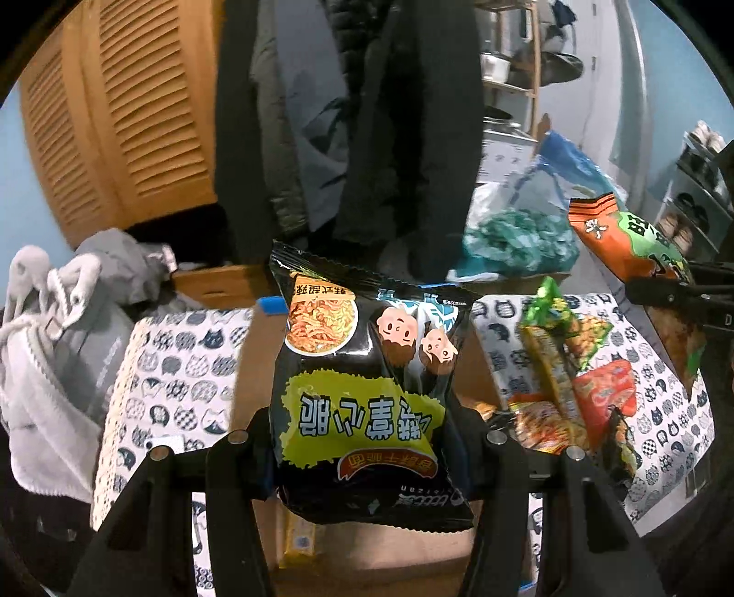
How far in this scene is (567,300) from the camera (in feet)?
1.34

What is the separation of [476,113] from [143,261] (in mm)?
799

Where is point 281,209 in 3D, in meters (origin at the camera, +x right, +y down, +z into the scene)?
(-0.167, -0.202, 0.522)

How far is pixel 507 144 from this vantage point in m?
0.60

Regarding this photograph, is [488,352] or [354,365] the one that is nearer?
[354,365]

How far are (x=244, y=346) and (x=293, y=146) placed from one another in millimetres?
364

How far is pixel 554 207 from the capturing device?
472 millimetres

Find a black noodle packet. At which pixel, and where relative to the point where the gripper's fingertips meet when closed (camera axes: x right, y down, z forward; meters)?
[367,391], offset (0.001, -0.011, -0.050)

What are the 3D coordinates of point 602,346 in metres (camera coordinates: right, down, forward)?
(0.420, 0.065, 0.363)

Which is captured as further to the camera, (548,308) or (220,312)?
(220,312)

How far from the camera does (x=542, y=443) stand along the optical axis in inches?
9.02

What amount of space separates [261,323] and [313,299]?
229 mm

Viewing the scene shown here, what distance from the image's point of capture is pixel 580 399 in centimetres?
28.2

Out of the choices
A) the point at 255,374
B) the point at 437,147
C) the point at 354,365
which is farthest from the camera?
the point at 437,147

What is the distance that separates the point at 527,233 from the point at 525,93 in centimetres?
46.0

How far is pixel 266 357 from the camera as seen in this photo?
11.95 inches

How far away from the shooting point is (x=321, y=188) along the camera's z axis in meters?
0.52

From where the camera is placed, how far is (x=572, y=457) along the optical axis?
5.9 cm
